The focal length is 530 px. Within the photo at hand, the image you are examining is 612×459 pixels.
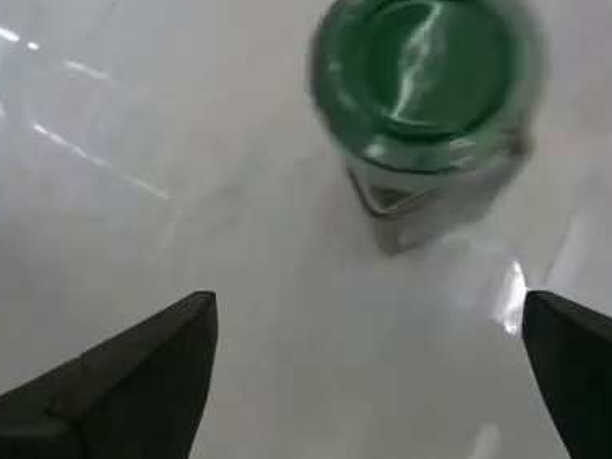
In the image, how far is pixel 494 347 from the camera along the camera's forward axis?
189 millimetres

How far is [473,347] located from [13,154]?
0.695 feet

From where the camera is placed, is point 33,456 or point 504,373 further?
point 504,373

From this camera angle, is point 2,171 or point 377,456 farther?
point 2,171

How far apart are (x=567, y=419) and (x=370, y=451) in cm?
11.5

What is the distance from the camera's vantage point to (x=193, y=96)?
0.745 ft

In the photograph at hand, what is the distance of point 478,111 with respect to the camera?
96 mm

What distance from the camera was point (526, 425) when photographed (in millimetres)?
183

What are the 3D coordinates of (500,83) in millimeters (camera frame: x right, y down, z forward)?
(36, -27, 96)

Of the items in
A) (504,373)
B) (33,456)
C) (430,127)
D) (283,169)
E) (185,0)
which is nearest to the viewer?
(33,456)

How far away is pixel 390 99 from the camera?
0.097 metres

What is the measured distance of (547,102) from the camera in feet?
0.656

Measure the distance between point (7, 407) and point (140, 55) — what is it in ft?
0.664

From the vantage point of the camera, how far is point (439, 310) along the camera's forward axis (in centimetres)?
19.5

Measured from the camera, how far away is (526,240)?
193 mm

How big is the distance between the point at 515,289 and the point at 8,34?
9.92 inches

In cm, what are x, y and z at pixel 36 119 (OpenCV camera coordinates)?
(-12.1, -5.0, 23.9)

